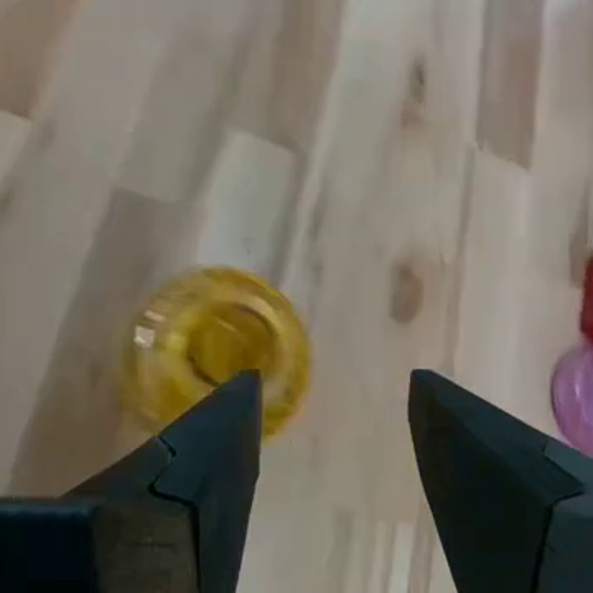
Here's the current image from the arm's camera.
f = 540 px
Should the TCP slide left or right to align with the ribbed yellow vase near (x=216, y=328)? Answer: Left
how far ahead along the gripper direction is the ribbed yellow vase near (x=216, y=328)
(in m) Answer: 0.040 m
